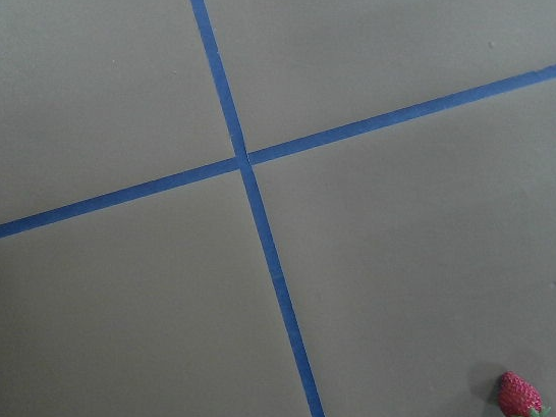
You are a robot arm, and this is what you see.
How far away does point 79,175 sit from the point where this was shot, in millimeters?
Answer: 369
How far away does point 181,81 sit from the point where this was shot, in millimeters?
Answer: 365
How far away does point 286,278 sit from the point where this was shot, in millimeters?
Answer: 368
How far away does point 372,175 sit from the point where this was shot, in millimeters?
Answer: 364
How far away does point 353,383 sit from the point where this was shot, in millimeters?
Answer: 370
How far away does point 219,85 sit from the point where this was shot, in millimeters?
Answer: 364
